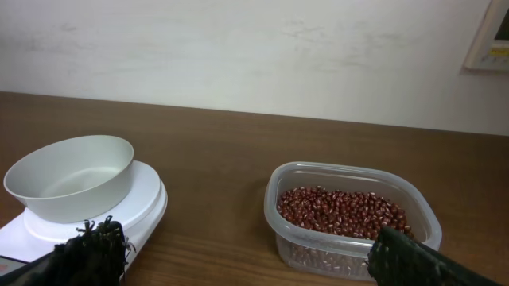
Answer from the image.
Is the bowl at <67, 179> sitting left or right of the fingertips? Left
From the tips of the fingers, how far forward along the approach axis is the bowl at <67, 179>? ~19.6 cm
